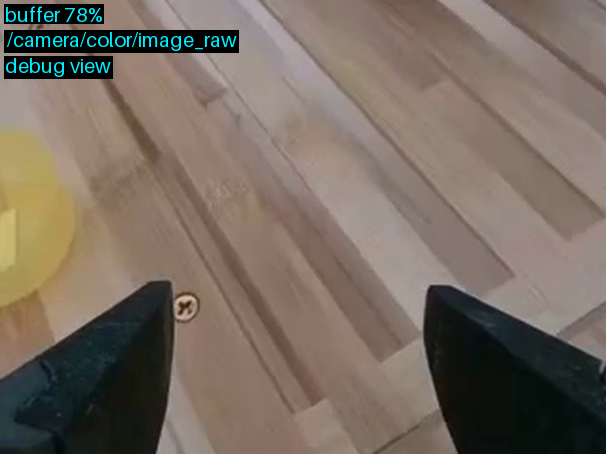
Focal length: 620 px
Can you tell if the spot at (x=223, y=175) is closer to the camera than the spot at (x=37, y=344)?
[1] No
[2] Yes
2
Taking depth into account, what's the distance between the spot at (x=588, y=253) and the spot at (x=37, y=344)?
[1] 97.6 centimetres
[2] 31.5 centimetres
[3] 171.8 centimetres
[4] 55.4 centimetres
2
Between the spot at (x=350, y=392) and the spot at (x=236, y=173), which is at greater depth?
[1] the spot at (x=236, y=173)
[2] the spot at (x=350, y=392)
1
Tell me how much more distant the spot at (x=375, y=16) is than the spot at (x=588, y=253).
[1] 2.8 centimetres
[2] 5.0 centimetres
2
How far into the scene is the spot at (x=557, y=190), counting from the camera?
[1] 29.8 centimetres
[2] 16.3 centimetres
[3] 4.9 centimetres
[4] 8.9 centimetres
2
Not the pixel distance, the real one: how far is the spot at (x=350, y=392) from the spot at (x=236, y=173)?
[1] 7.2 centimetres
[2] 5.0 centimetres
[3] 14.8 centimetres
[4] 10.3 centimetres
1
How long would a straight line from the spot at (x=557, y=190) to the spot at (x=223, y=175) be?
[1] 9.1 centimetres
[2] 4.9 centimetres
1
